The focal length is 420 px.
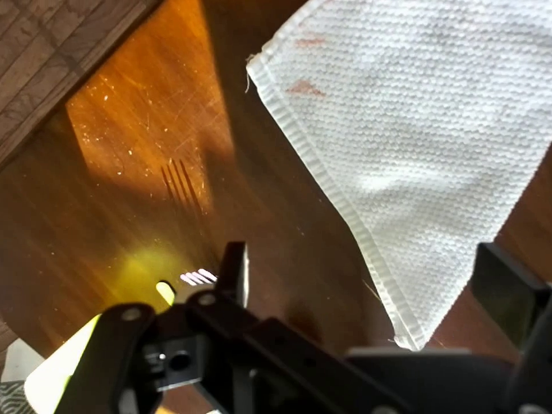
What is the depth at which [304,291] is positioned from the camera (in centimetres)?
36.3

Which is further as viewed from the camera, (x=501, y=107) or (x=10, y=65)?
(x=10, y=65)

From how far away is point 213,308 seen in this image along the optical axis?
111mm

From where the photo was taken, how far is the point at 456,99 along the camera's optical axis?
0.264m

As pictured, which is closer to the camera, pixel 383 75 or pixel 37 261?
pixel 383 75

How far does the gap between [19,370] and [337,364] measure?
6.561ft

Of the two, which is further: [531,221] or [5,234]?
[5,234]

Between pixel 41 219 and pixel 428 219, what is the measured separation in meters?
0.326

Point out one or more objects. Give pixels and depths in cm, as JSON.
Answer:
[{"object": "towel", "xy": [429, 115], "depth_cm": 27.2}]

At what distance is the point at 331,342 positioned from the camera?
384 mm

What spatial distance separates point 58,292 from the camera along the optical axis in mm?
415

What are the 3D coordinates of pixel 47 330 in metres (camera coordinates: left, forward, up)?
(0.239, 0.444, -0.129)

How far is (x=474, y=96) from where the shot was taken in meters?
0.260

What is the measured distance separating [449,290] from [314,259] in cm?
10.5

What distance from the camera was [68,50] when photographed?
112.3 cm

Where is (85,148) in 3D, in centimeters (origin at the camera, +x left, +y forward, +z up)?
(15.0, 33.6, 4.6)

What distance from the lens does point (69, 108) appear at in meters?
0.322

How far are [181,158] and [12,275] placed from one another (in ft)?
0.758
